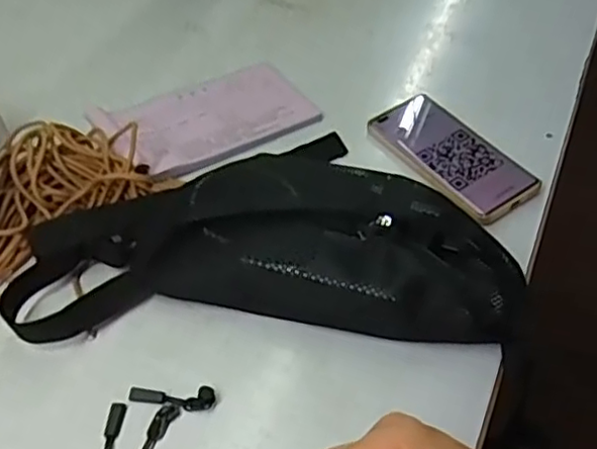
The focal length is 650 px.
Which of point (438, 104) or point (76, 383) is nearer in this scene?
point (76, 383)

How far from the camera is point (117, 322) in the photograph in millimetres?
498

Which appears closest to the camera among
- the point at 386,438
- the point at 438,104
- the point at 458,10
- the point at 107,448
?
the point at 386,438

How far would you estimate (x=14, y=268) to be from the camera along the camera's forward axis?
0.537 metres

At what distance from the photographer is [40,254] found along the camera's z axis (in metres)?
0.514

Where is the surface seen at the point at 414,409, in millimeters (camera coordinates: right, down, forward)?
(81, 128, 434)

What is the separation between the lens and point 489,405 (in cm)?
43.2

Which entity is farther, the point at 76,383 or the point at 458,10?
the point at 458,10

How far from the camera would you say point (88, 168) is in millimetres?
584

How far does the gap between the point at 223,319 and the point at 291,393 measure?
0.274 feet

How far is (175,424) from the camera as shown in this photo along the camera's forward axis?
437mm

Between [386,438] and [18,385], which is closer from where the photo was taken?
[386,438]

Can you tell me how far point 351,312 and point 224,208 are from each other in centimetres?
11.8

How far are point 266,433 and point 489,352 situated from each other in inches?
6.70

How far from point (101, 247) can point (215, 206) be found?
4.12 inches

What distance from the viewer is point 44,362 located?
0.482m

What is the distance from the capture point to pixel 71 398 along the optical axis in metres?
0.459

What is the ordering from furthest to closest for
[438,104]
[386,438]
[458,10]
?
[458,10], [438,104], [386,438]

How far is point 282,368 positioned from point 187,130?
27.6 centimetres

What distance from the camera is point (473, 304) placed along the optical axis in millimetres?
426

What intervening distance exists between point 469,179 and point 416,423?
1.103 feet

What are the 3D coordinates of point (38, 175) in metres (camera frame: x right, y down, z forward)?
(-0.208, -0.036, 0.573)

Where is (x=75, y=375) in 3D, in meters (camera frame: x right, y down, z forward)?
(-0.155, 0.108, 0.473)
